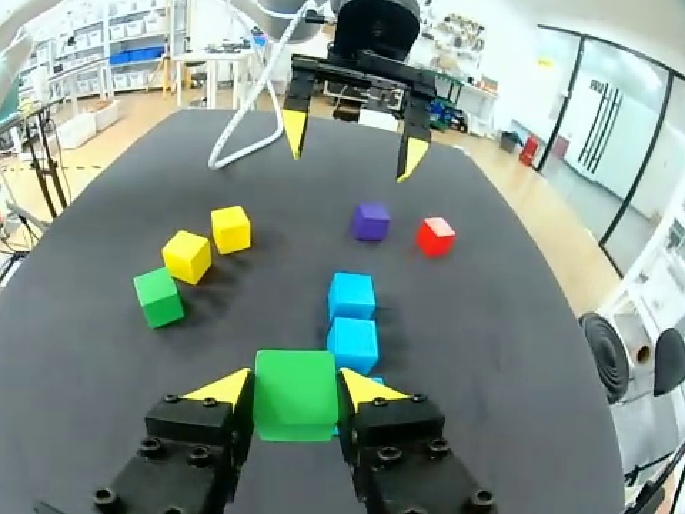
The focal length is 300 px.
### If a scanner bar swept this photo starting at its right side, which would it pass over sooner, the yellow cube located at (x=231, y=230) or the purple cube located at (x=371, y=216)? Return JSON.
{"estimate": "the purple cube"}

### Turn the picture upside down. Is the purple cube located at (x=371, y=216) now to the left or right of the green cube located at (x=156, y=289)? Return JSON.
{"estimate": "left"}

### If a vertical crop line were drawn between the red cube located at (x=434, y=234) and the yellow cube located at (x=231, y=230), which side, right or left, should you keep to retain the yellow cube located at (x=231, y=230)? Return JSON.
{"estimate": "left"}

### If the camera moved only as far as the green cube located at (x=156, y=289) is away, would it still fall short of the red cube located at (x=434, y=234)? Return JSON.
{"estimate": "yes"}

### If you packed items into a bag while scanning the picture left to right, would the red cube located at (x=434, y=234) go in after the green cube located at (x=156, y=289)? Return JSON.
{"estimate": "yes"}

